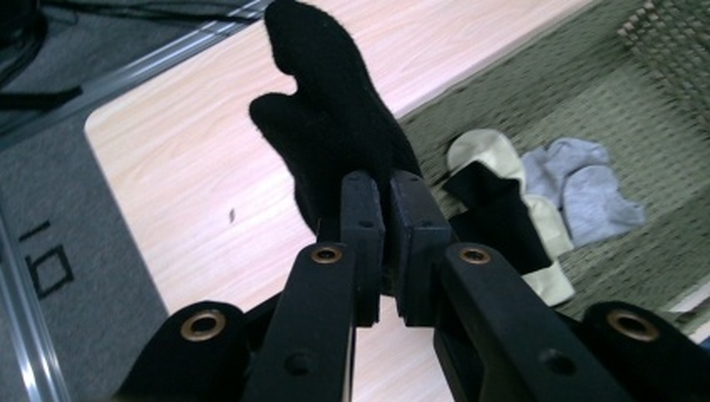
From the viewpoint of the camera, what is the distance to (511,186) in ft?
1.157

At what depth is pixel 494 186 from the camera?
36.4 cm

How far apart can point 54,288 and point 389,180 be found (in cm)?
135.3

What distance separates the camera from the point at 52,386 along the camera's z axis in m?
1.017

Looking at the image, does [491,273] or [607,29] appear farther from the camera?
[607,29]

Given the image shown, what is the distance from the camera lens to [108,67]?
4.158 ft

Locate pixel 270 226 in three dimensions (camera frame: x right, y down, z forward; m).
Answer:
(-0.096, 0.031, 0.419)

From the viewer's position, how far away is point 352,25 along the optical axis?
0.483 metres

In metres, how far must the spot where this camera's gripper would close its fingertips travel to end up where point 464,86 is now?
0.254

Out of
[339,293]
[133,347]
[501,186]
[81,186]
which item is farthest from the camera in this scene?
[81,186]

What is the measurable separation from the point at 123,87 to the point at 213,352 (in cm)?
147.8

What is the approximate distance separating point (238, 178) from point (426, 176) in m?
0.222

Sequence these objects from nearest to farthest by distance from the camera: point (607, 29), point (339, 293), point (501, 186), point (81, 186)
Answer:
point (339, 293) < point (501, 186) < point (607, 29) < point (81, 186)

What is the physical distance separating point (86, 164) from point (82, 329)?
1.693 feet

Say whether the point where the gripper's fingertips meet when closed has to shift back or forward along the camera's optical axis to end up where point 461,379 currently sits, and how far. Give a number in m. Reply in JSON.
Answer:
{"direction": "back", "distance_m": 0.041}

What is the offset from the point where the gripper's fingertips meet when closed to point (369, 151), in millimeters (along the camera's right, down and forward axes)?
(-5, -23, 8)

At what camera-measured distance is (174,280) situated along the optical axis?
1.340ft

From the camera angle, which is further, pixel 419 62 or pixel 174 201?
pixel 419 62

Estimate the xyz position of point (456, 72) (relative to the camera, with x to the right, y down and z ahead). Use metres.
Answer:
(0.131, -0.162, 0.460)

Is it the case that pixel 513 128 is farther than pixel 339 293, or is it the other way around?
pixel 513 128

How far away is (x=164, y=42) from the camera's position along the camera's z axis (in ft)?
4.209

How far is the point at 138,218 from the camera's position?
0.428 meters

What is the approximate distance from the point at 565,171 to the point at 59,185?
4.640ft

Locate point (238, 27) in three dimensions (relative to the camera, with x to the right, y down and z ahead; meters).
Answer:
(-0.405, -0.610, 1.273)

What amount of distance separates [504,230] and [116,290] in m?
1.142

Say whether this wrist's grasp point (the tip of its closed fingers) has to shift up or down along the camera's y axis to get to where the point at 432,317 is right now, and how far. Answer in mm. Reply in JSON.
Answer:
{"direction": "down", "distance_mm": 22}

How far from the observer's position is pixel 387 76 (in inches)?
18.21
